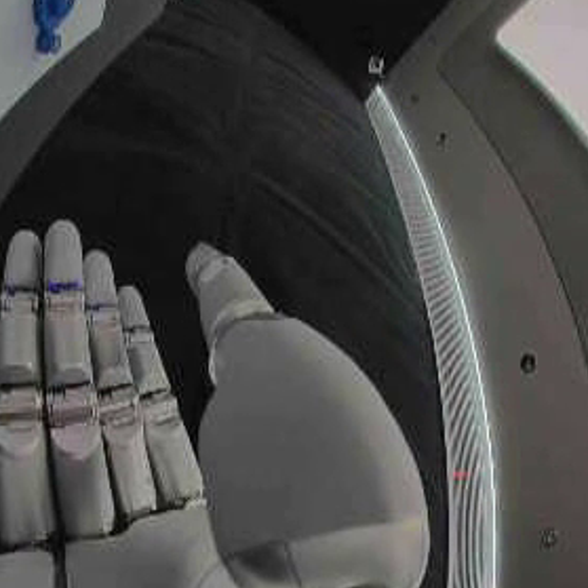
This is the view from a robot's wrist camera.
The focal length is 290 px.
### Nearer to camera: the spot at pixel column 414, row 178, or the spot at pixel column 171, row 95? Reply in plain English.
The spot at pixel column 171, row 95 sits closer.

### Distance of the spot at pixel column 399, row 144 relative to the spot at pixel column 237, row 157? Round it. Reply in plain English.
Close to 2.1 m.

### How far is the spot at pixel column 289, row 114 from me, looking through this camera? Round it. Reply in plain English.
I'd say 1.6 m.

